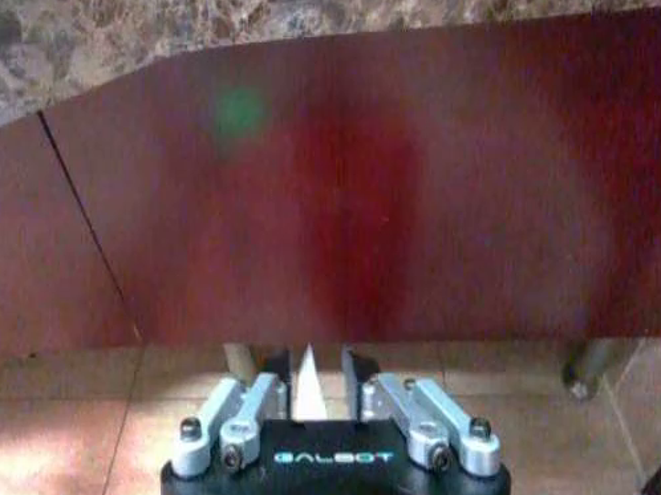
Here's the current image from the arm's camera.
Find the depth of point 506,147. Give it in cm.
I'd say 45 cm.
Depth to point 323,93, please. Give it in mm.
410 mm, roughly.
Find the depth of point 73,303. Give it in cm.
It's roughly 57 cm from the lens.
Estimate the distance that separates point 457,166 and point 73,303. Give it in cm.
It's about 51 cm.
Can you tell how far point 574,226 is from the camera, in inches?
20 in or so.
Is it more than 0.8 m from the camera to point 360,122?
Nope
